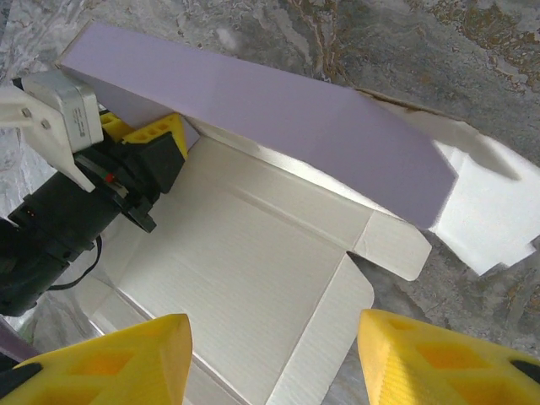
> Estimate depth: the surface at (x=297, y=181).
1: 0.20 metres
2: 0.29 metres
2
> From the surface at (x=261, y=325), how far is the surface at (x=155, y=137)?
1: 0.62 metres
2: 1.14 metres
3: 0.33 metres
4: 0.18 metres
4
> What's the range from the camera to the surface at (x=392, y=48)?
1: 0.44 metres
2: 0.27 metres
2
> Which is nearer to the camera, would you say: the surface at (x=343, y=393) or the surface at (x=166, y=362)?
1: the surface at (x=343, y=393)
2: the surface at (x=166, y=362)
2
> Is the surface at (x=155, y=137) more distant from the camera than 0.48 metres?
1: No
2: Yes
1
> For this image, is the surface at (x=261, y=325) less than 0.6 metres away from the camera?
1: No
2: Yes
2
